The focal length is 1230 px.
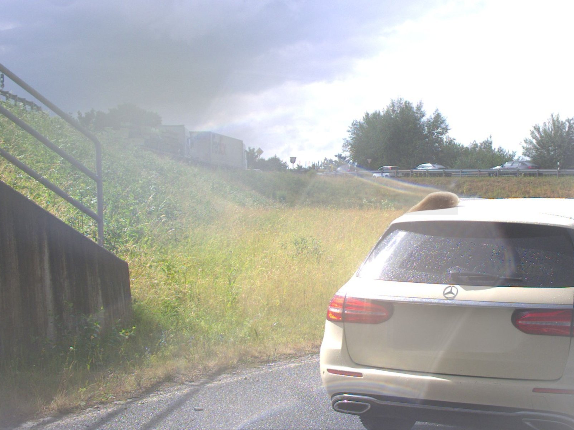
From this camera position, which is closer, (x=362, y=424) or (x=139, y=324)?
(x=362, y=424)

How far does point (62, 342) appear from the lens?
11.8m

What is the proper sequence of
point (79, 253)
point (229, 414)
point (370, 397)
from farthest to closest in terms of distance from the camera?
point (79, 253) > point (229, 414) > point (370, 397)

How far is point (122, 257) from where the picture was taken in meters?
12.8

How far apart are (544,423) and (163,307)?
27.9 feet

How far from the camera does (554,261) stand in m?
6.20

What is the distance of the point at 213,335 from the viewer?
1317cm

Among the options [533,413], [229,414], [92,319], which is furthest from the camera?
[92,319]

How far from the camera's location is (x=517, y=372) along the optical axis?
20.2 ft

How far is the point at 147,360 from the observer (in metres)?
11.2

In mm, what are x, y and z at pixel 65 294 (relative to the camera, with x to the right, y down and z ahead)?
(-2142, 769, 11930)

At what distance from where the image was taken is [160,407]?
8.60 metres

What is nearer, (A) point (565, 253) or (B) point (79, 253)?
(A) point (565, 253)

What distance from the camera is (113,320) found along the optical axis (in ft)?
41.1

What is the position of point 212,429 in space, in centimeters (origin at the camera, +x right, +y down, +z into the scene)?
(-48, 138, 798)

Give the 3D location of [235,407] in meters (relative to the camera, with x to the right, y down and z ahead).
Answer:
(-0.36, 1.34, 8.62)

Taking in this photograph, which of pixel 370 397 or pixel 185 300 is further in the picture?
pixel 185 300

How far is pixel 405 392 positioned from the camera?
6.38 meters

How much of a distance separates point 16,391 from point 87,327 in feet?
7.15

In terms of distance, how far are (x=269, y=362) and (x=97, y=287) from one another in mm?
2356

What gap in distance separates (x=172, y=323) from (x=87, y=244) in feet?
4.80

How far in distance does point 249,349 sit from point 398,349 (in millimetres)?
5901

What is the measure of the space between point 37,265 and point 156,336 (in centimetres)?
155
